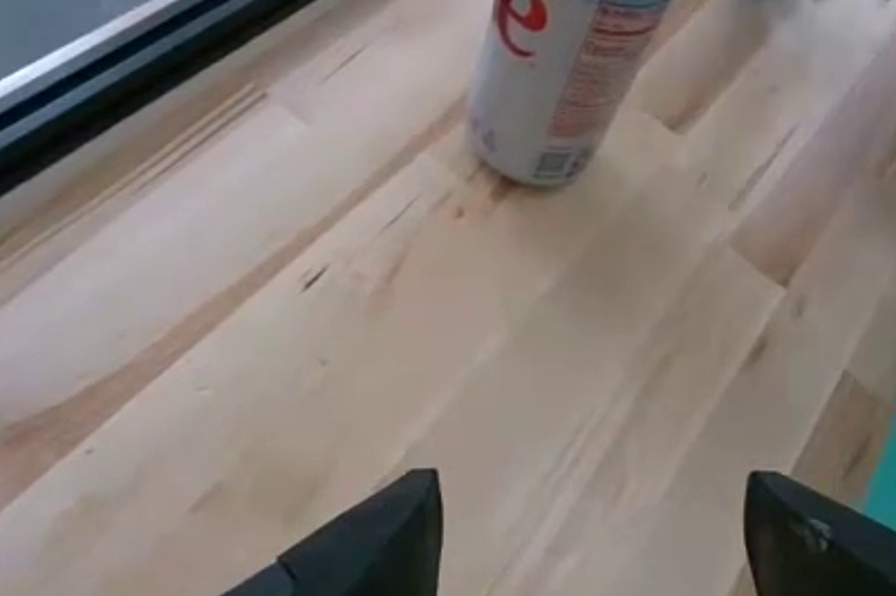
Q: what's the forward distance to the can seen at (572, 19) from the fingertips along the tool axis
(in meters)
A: 0.193 m from the fingertips.
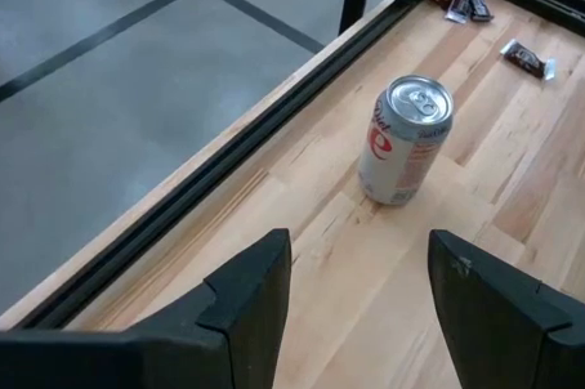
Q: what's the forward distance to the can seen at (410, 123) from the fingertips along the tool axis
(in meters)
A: 0.222 m from the fingertips.
